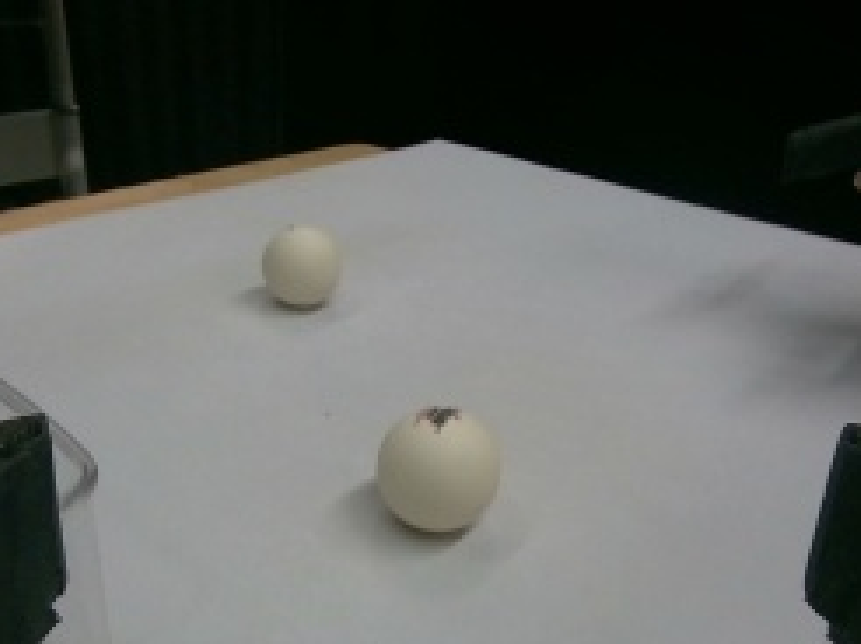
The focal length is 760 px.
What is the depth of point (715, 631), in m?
0.222
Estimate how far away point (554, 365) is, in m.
0.355
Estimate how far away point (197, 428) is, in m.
0.291
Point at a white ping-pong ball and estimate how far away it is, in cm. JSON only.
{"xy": [439, 470], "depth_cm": 23.1}
